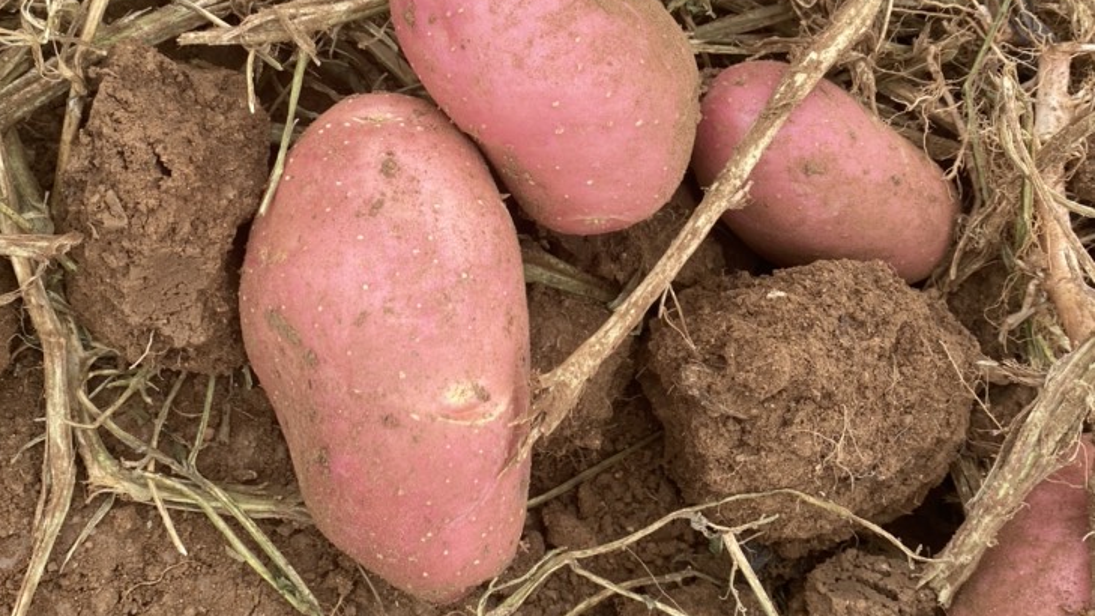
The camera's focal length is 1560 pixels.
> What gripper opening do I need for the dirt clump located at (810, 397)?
7.8cm
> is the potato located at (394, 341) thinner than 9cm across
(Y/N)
Y
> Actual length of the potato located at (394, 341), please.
12.0cm
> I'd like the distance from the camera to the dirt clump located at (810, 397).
38.5cm
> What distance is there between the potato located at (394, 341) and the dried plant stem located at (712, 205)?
8.6cm
